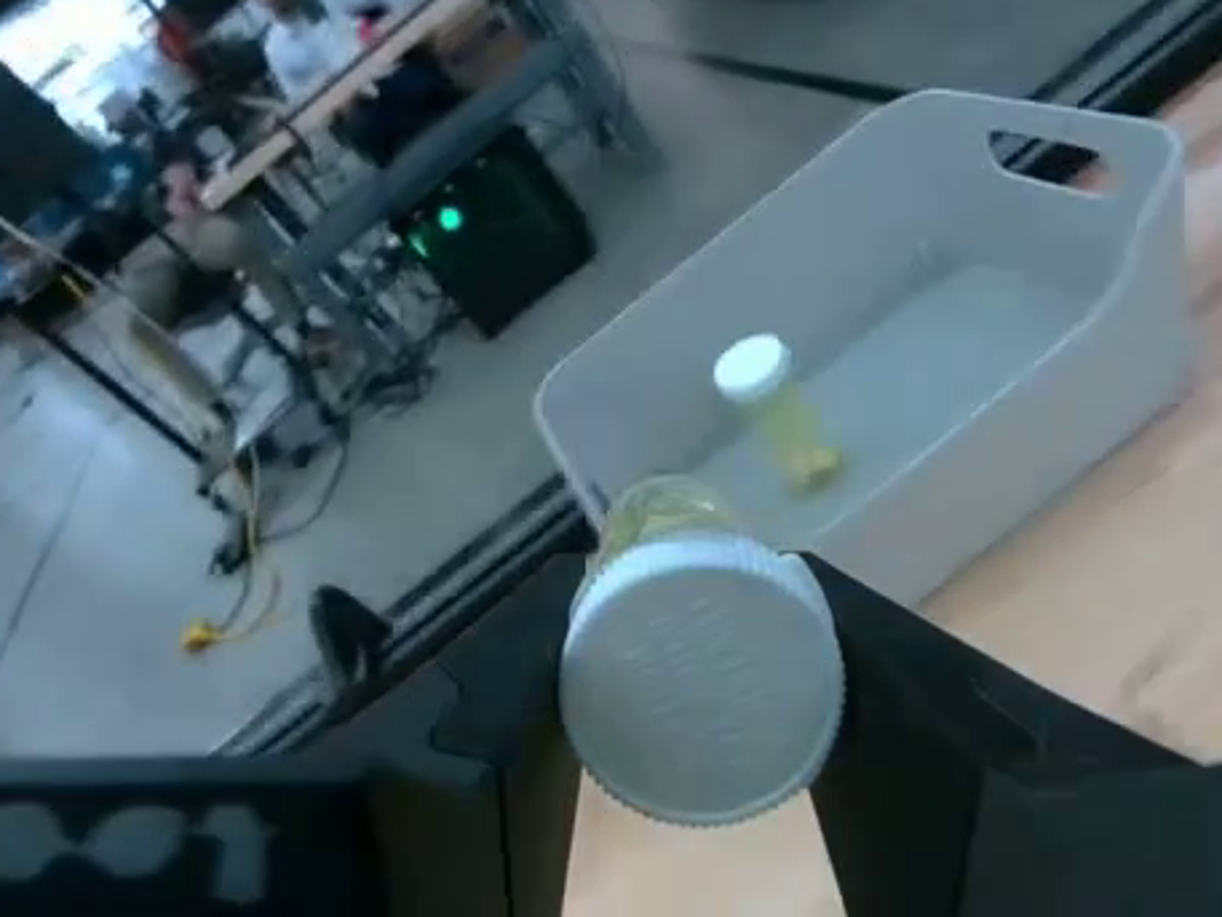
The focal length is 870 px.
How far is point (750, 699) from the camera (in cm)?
7.6
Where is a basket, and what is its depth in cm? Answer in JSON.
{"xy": [966, 287], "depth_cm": 36.5}
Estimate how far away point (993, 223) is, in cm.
34.0
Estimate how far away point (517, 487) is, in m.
2.142
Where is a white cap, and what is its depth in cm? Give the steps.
Location: (752, 367)
Edge pixels: (725, 396), (780, 341)
Span in pixels = √((780 − 725)² + (396 − 341)²) = 78 px
Physical span ≈ 2.7 cm
Depth = focal length × physical span / span in pixels = 870 × 2.7 / 78 = 30.1 cm
